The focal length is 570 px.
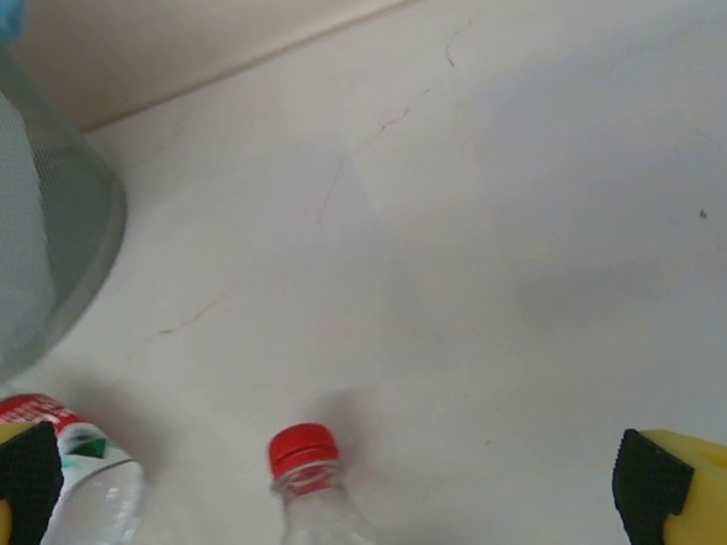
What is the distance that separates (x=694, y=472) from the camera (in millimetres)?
79

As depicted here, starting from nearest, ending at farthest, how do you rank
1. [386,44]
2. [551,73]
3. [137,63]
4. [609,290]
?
1. [609,290]
2. [551,73]
3. [386,44]
4. [137,63]

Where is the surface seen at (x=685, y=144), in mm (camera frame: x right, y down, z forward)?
(161, -64, 292)

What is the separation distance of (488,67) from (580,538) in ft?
0.893

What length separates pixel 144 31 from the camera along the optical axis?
0.450 m

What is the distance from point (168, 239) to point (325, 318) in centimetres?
14.3

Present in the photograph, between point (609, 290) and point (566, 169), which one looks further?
point (566, 169)

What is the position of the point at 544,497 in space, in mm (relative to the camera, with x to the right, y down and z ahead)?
(71, 88, 232)

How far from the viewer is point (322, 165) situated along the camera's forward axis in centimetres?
37.1

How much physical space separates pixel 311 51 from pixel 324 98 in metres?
0.061

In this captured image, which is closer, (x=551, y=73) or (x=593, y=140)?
(x=593, y=140)

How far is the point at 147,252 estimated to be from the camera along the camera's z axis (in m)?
0.384

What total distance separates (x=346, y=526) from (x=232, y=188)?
0.233 metres

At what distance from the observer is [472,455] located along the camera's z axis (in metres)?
0.249

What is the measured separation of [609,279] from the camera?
0.884 ft

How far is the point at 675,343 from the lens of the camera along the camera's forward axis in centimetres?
24.6

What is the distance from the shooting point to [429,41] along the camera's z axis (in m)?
0.400

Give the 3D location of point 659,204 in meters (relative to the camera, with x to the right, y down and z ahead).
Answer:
(0.141, -0.033, 0.280)

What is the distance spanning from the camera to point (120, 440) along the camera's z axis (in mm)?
312

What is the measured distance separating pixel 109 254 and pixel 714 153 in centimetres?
36.4

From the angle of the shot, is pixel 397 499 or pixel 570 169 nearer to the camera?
pixel 397 499

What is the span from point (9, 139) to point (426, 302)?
0.838ft

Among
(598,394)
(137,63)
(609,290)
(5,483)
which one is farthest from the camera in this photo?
(137,63)
